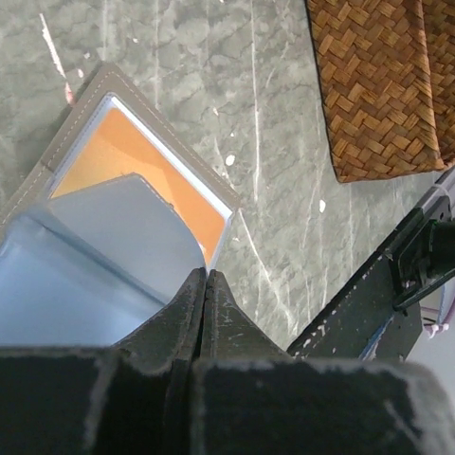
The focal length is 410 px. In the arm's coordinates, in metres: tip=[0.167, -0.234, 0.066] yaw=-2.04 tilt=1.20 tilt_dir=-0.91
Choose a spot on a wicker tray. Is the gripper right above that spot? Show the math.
Wicker tray: at (409, 80)
Going straight down, the gripper lands at: (127, 276)
Gap right in the picture ≈ 0.167 m
Gap up in the picture ≈ 0.133 m
Picture right, in the arm's axes = (cos(yaw), sin(yaw)) = (cos(-2.04), sin(-2.04)) = (-0.452, -0.892)
Picture up, in the arm's axes = (-sin(yaw), cos(yaw)) = (0.892, -0.452)
Move = gap right × picture right + gap up × picture up = 0.167 × (-0.452, -0.892) + 0.133 × (0.892, -0.452) = (0.043, -0.209) m
Goal = tip + move = (0.167, -0.234) + (0.043, -0.209) = (0.210, -0.443) m
Length of the move = √(0.043² + (-0.209)²) = 0.213 m
Lined up (within 0.02 m)? 0.213 ≥ 0.02, so no
